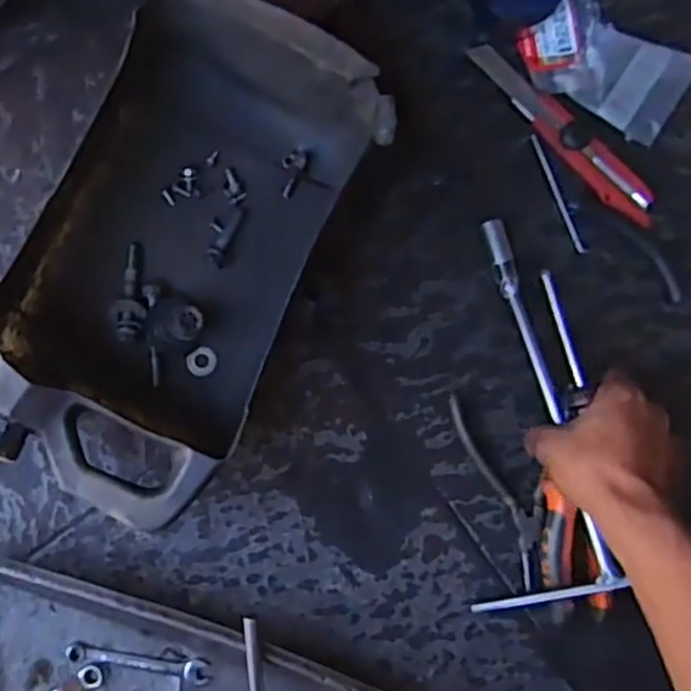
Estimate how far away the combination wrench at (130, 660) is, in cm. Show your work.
Edges: (64, 653), (211, 674)
Actual size parallel to the image plane ≈ 10.5 cm
Size in the image = √((211 - 64)² + (674 - 653)²) = 148 px
Focal length ≈ 770 px
Depth = focal length × actual size / size in the image = 770 × 10.5 / 148 = 54.6 cm
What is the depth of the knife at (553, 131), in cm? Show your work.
Edges: (471, 47), (652, 221)
Actual size parallel to the image plane ≈ 19.9 cm
Size in the image = √((652 - 471)² + (221 - 47)²) = 251 px
Depth = focal length × actual size / size in the image = 770 × 19.9 / 251 = 61.0 cm
